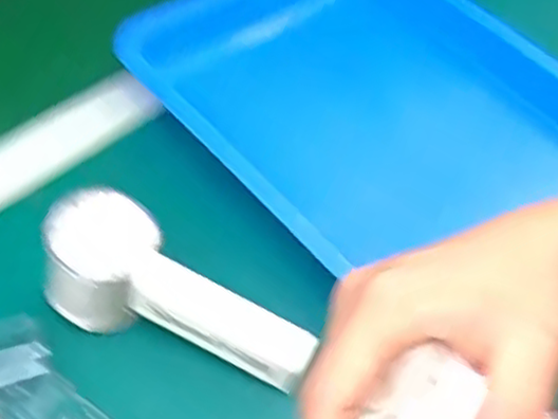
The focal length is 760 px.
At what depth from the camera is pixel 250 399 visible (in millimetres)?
409

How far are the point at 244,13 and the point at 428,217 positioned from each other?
0.754 feet

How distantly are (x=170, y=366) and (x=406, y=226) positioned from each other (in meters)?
0.297

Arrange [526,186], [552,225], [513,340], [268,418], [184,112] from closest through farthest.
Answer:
[513,340] < [552,225] < [268,418] < [184,112] < [526,186]

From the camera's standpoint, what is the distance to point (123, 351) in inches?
16.21

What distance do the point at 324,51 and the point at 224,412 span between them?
34.9cm

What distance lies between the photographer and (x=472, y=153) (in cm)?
60.7

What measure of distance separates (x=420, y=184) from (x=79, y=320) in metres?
0.326

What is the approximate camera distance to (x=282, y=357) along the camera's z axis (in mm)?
396

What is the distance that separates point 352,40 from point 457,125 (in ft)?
0.371

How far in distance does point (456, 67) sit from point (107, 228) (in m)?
0.327

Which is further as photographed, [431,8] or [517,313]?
[431,8]

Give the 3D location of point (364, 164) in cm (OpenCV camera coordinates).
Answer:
(7.3, -3.9, 65.3)

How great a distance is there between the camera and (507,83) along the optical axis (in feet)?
1.893

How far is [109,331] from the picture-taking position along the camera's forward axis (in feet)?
1.382

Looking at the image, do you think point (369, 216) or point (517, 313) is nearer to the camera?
point (517, 313)

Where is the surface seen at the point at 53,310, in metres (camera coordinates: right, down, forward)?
(-0.125, 0.056, 0.426)

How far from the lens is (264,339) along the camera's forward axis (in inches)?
15.75

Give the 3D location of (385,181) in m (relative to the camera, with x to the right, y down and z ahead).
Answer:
(0.091, -0.024, 0.650)

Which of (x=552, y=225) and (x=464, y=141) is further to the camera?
(x=464, y=141)

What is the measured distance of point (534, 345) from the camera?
0.241 meters

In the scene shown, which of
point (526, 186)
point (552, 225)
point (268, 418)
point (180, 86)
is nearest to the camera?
point (552, 225)

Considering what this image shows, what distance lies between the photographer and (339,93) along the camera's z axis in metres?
0.648
